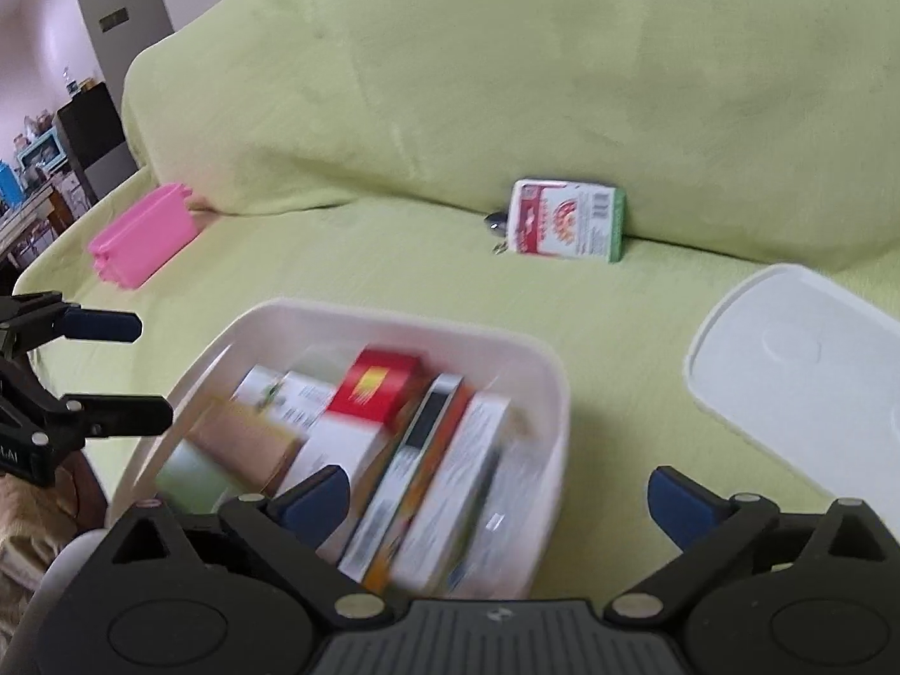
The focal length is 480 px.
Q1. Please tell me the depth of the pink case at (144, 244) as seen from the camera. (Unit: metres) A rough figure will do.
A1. Roughly 0.73 m from the viewpoint.

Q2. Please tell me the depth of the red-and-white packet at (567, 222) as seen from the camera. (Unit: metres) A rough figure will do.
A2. Roughly 0.50 m from the viewpoint.

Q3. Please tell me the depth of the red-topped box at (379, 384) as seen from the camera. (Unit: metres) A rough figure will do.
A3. Roughly 0.27 m from the viewpoint.

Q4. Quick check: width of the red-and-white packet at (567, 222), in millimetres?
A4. About 85 mm.

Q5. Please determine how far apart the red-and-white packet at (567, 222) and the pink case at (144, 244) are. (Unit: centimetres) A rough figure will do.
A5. Looks like 81 cm.

